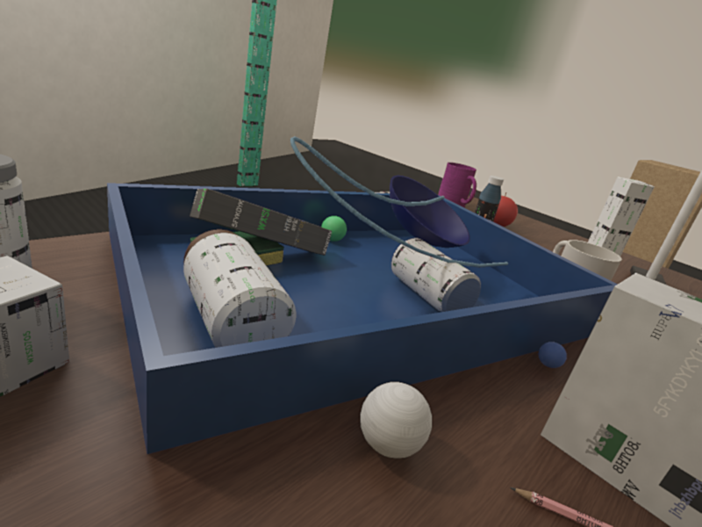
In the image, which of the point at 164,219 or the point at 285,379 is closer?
the point at 285,379

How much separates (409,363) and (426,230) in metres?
0.245

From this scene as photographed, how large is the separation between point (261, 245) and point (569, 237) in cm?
82.8

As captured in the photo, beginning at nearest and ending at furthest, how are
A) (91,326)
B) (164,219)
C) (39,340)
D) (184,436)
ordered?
(184,436)
(39,340)
(91,326)
(164,219)

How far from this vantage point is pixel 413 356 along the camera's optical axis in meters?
0.411

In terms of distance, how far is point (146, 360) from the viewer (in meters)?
0.281

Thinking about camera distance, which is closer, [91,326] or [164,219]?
[91,326]

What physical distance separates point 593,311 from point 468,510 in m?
0.368

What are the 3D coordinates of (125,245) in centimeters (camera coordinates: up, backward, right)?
(1.8, -42.2, -22.3)

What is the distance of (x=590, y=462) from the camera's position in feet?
1.210

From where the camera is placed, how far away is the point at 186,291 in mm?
502

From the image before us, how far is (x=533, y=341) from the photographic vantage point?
52.0cm

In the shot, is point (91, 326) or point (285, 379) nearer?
point (285, 379)

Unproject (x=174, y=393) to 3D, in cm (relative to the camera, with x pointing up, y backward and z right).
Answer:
(-8.9, -29.2, -12.1)

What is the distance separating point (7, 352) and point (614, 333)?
46.5 cm

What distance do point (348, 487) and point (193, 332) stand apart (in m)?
0.222

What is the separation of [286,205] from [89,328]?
1.200 feet

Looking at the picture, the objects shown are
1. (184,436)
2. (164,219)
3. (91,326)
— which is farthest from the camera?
(164,219)

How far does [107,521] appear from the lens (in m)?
0.258

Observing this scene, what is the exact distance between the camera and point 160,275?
1.717ft

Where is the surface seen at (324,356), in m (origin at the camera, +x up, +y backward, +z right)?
(-0.076, -0.349, -0.022)

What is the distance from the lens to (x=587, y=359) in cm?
35.8

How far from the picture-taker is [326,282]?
1.940 ft
